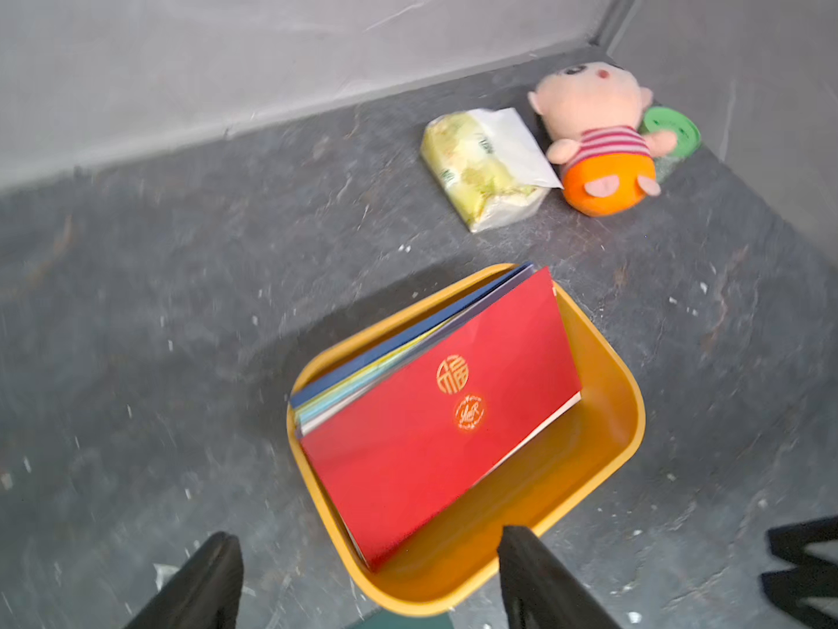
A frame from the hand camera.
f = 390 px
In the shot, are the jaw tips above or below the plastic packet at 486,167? The jaw tips appear below the plastic packet at 486,167 in the shot.
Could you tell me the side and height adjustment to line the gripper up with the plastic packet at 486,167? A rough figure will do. 122 millimeters right and 50 millimeters up should do it.
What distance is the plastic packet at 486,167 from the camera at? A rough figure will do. Depth: 405 millimeters.
